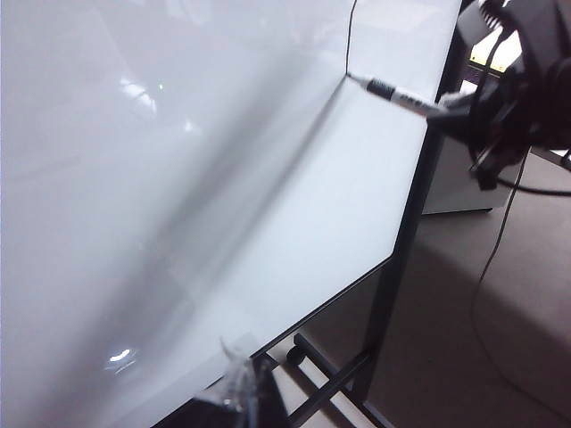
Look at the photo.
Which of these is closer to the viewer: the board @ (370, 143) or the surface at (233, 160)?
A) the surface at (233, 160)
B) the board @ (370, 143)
A
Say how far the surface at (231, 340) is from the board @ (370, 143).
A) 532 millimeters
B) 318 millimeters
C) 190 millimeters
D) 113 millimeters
B
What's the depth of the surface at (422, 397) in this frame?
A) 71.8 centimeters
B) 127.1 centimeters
B
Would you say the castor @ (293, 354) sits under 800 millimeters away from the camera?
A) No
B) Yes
A
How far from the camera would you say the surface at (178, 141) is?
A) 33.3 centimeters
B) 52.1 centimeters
A
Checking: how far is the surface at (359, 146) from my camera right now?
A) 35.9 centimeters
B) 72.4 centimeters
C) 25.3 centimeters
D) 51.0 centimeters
D
